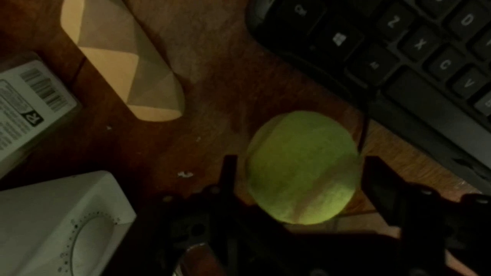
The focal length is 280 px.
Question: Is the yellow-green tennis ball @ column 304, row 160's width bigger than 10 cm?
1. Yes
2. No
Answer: 2

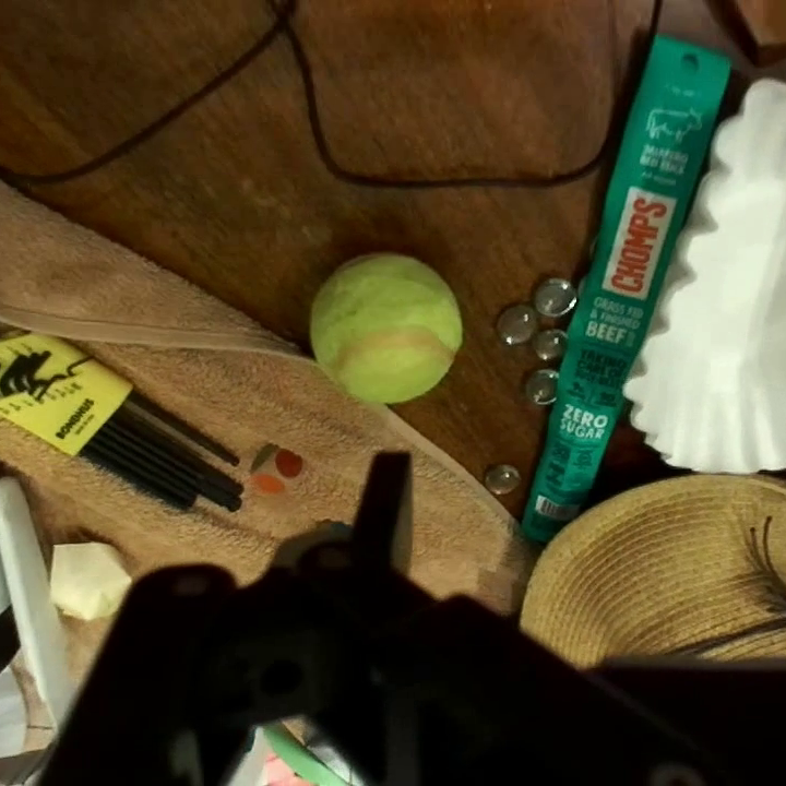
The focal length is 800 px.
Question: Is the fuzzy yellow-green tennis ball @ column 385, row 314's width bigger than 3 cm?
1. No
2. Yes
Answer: 2

